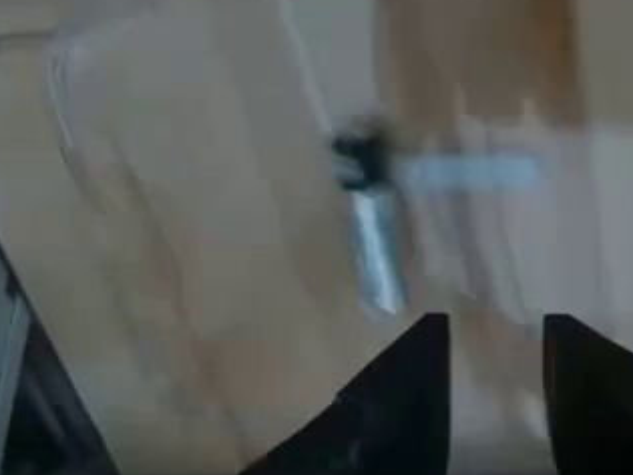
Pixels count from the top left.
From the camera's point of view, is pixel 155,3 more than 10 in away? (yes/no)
No
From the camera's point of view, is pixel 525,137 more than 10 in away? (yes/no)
No
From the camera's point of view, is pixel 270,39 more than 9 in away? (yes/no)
No
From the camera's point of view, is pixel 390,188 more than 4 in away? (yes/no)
Yes
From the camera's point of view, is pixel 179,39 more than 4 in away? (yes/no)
Yes
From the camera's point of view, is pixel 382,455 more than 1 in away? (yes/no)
Yes
